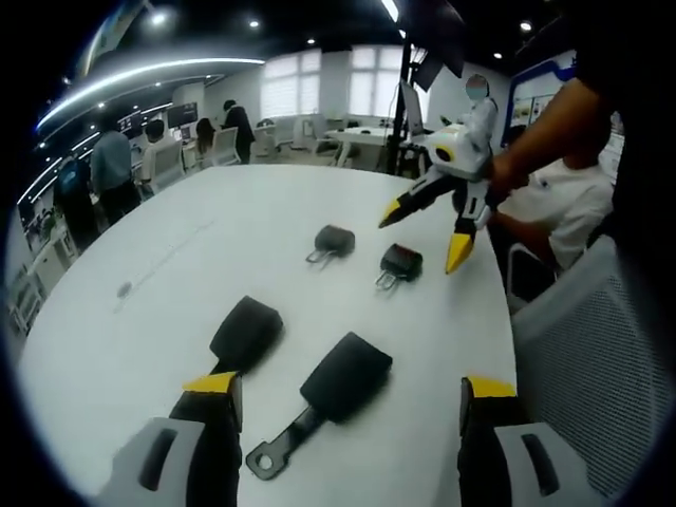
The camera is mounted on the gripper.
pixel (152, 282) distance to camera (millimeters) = 278
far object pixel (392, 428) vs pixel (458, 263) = pixel (458, 263)
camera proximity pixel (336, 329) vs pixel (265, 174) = pixel (336, 329)
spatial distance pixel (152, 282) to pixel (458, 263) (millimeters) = 463
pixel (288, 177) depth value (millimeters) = 651
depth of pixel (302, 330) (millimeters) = 237
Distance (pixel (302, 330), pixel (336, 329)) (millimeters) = 37
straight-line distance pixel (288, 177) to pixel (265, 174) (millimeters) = 115
